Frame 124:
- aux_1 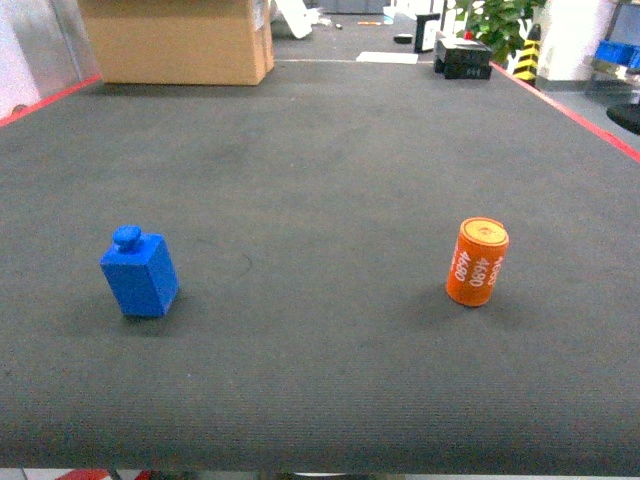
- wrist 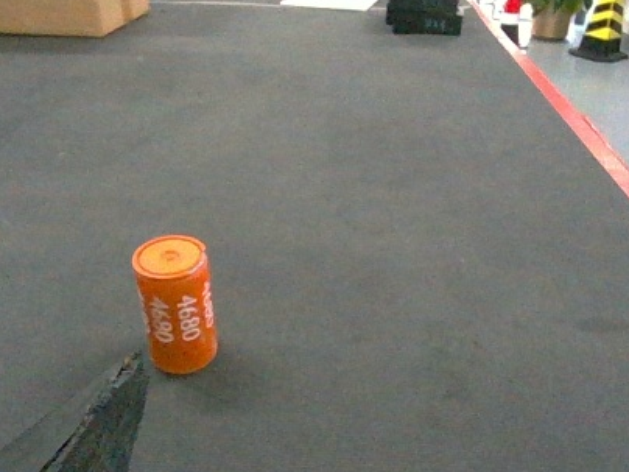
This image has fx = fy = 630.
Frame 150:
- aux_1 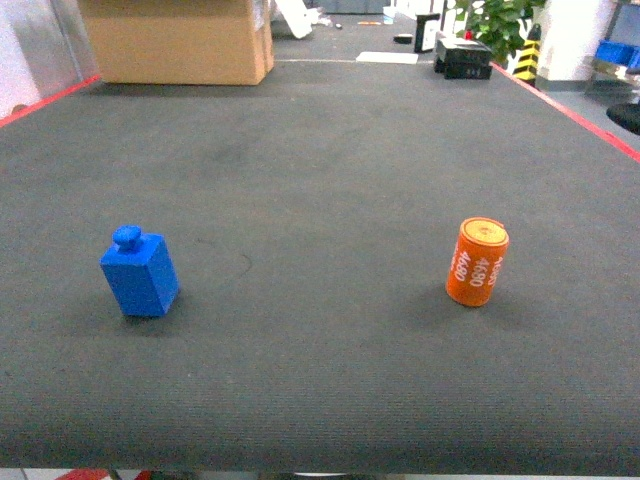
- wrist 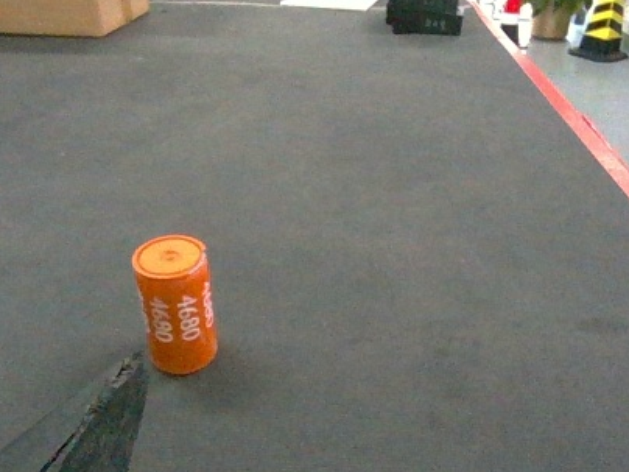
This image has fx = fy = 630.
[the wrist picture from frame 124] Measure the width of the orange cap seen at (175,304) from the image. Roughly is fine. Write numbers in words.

Forty-one millimetres

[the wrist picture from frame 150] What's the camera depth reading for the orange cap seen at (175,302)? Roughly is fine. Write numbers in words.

Three hundred seventy-eight millimetres

